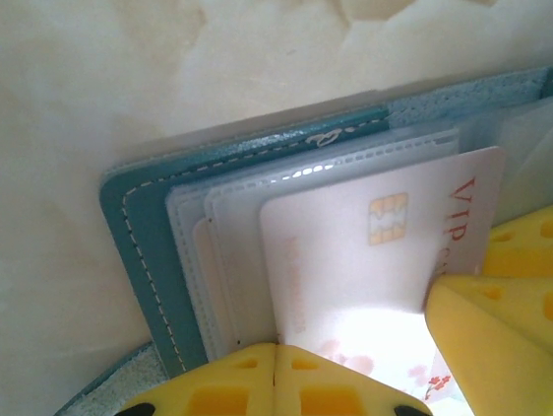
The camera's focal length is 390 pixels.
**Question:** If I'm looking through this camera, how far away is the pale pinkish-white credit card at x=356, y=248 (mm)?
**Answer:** approximately 84 mm

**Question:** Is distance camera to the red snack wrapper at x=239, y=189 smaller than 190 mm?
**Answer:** red snack wrapper not found

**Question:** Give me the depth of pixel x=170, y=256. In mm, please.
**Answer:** approximately 73 mm

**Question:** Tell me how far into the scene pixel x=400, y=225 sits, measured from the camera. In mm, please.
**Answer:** approximately 85 mm

